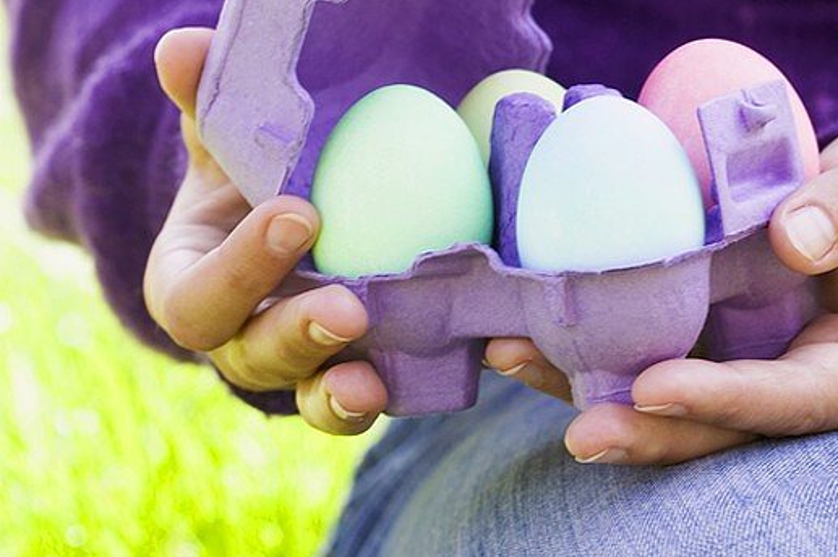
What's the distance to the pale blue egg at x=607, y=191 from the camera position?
Roughly 30.4 inches.
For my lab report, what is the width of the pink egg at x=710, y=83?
Roughly 1.8 inches.
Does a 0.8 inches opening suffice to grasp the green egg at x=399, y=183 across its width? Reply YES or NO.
NO.
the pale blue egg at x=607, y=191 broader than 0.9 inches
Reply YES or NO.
YES.
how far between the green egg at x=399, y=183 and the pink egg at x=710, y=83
Roughly 3.4 inches.
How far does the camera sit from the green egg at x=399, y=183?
Roughly 31.3 inches.
